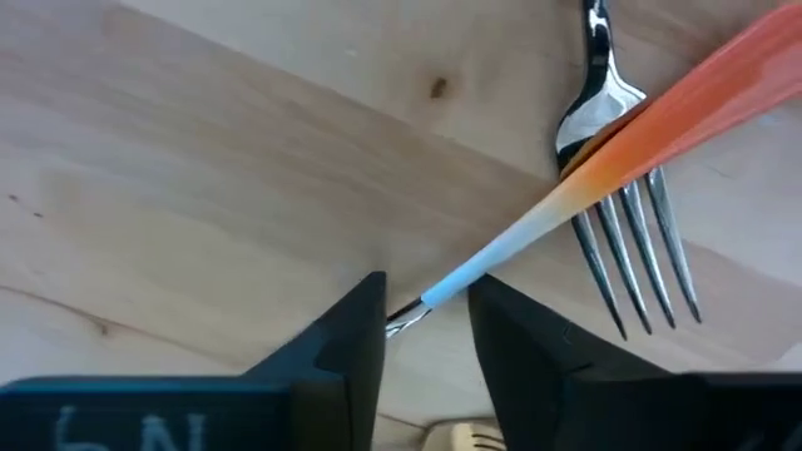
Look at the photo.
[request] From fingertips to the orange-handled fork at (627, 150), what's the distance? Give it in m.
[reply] 0.055 meters
